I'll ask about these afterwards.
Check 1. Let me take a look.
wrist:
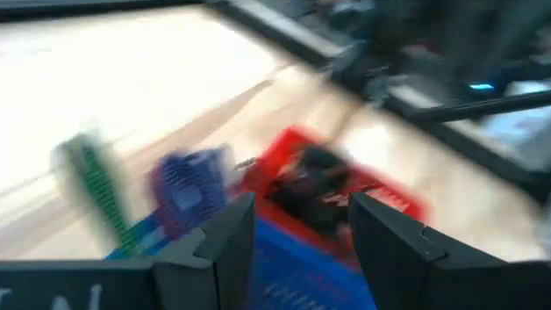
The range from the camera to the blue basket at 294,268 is 18.3 cm.
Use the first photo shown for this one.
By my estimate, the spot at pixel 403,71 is 65.4 cm from the camera.
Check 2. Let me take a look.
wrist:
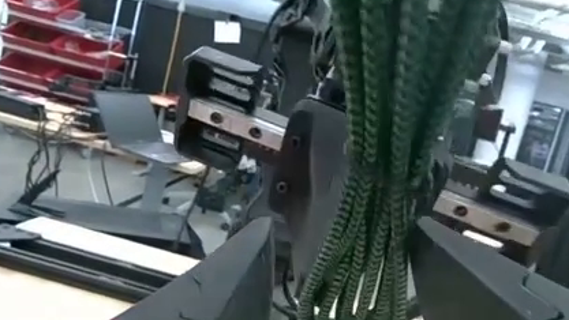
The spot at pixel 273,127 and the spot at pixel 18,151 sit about 468.8 cm from each other.
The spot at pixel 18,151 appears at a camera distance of 420.0 cm.
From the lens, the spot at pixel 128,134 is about 198.6 cm away.
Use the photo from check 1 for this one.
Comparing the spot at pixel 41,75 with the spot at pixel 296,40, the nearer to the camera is the spot at pixel 41,75.
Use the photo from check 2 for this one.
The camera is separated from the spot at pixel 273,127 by 21.2 cm.
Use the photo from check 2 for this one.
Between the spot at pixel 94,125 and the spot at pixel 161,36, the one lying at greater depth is the spot at pixel 161,36.
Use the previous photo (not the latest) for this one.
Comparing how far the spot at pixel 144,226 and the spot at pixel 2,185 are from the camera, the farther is the spot at pixel 2,185.
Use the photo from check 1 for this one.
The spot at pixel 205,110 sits 34.7 cm from the camera.
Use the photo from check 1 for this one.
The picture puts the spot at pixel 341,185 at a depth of 20.1 cm.
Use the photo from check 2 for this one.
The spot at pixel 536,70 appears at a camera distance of 398.5 cm.
